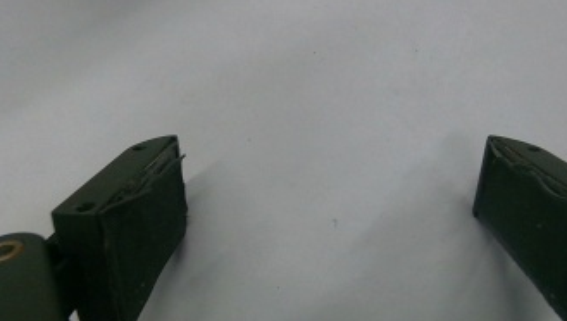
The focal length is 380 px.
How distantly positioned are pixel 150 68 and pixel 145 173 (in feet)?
0.205

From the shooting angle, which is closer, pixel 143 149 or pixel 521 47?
pixel 143 149

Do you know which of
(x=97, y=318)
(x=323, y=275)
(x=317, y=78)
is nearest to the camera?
(x=97, y=318)

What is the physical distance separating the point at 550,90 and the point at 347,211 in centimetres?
8.0

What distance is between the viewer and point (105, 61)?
12.9cm

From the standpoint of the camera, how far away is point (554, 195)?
6.3 cm

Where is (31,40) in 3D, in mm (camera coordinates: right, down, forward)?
(-87, -41, 134)

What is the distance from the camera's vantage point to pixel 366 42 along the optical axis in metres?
0.128

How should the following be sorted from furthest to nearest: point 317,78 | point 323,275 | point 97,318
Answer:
point 317,78, point 323,275, point 97,318

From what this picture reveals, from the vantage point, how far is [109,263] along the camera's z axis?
0.064 meters

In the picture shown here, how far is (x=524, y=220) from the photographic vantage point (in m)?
0.072

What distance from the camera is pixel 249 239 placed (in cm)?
10.0

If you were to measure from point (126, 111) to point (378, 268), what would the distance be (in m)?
0.089

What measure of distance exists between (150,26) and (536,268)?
0.135 meters

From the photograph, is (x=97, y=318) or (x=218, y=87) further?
(x=218, y=87)

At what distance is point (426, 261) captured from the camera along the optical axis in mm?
95

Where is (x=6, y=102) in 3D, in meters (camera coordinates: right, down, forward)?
(-0.088, -0.018, 0.123)

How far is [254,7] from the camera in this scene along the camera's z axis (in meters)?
0.138

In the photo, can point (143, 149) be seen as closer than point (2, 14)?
Yes

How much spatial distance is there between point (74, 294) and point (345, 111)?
0.084 metres

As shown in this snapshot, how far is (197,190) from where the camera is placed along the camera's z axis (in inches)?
4.21

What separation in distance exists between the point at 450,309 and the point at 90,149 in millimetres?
109

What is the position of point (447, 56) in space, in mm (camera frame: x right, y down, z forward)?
(56, -36, 124)
